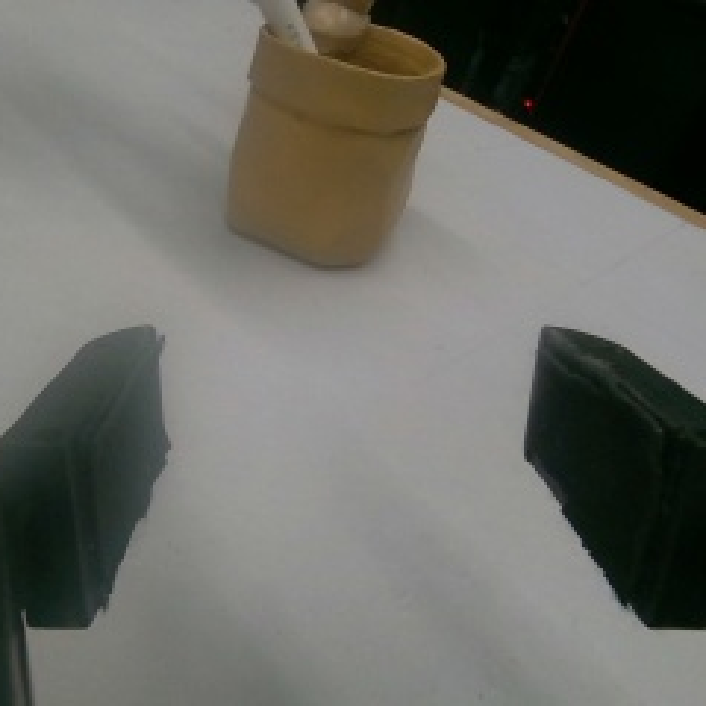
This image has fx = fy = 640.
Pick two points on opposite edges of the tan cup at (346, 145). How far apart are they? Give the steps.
Physical size ≈ 6.5 cm
Opposite edges: (241, 119), (413, 162)
Size in the image = √((413 − 241)² + (162 − 119)²) = 177 px
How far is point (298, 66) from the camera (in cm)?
20.8
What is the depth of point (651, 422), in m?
0.072
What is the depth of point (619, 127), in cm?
155.3
